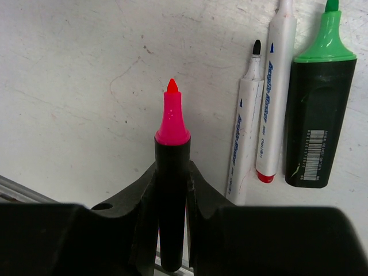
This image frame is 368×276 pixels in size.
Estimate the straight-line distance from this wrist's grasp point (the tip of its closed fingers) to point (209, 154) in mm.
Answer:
25

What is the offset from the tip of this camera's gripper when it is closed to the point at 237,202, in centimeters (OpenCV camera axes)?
(4.4, 2.6, 0.9)

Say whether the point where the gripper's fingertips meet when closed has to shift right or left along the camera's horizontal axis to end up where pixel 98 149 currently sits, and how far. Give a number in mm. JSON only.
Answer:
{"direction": "left", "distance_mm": 60}

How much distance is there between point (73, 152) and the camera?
181mm

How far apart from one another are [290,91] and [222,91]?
0.038 m

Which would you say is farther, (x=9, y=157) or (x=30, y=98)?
(x=9, y=157)

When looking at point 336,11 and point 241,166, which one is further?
point 241,166

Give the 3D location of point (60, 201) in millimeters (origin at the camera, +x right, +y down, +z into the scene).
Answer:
(-115, 55, 207)

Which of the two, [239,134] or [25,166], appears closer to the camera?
[239,134]

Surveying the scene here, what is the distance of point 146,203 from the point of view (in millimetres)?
82

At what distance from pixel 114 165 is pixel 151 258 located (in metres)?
0.099

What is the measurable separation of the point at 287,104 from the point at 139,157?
106 millimetres

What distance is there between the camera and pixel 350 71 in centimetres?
10.5

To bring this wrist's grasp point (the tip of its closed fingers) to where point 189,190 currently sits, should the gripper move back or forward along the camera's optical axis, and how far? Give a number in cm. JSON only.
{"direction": "back", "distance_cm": 5.3}

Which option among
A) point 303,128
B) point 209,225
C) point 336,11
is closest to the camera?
point 209,225

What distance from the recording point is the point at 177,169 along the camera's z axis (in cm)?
10.9

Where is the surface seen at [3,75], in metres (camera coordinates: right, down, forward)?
(-0.137, -0.050, 0.169)

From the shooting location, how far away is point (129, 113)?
15.6cm

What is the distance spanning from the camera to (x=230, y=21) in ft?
0.399

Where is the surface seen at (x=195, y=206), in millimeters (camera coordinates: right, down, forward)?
(4, 23, 78)

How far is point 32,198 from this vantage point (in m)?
0.226

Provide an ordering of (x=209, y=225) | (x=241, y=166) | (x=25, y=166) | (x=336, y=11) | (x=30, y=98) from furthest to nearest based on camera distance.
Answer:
(x=25, y=166)
(x=30, y=98)
(x=241, y=166)
(x=336, y=11)
(x=209, y=225)

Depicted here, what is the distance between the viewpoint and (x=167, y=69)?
0.139 meters

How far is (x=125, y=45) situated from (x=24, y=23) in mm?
74

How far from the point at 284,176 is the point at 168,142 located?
89 mm

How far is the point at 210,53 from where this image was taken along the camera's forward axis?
13.0 centimetres

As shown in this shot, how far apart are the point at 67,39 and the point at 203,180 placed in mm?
127
